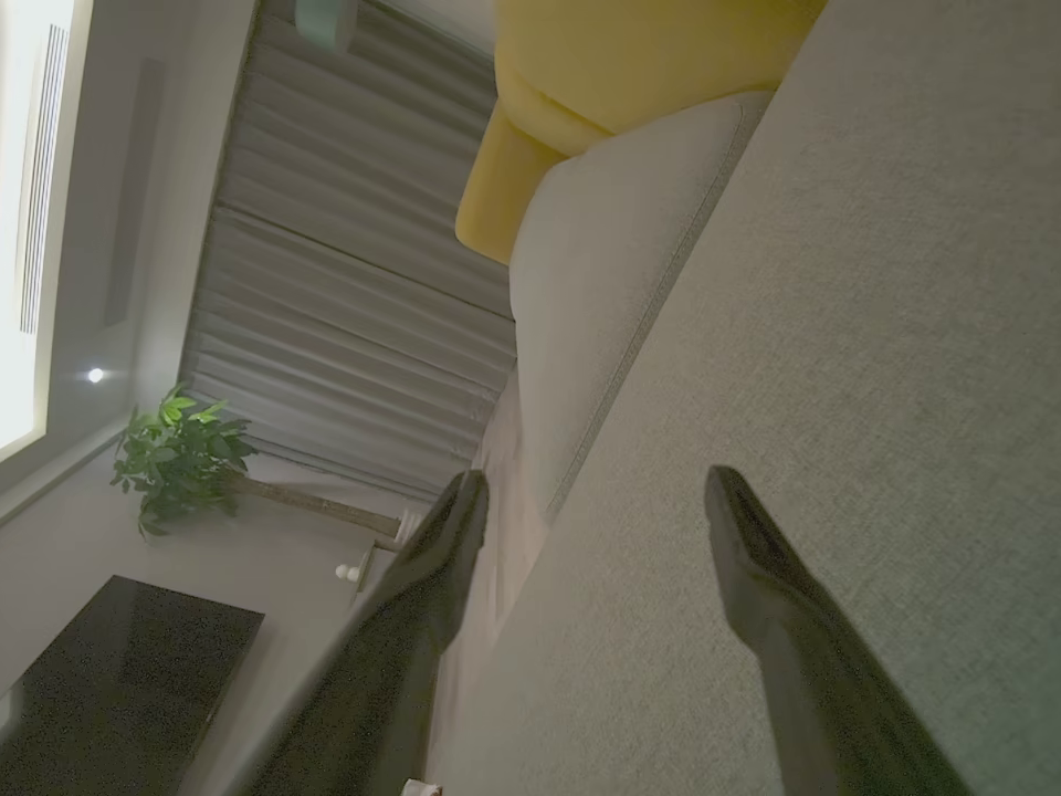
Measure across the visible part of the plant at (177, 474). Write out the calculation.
Real span: about 84.2 cm
Opposite edges: (157, 534), (202, 401)
Span in the image = sqrt((202 - 157)^2 + (534 - 401)^2) = 140 px
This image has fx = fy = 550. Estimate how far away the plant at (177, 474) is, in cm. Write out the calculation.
Depth = focal length * real span / span in the image = 550 * 84.2 / 140 = 330.8 cm
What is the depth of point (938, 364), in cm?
16.4
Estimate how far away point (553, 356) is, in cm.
78.4
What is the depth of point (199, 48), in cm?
283.2
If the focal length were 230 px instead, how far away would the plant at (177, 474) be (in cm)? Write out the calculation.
Depth = focal length * real span / span in the image = 230 * 84.2 / 140 = 138.3 cm
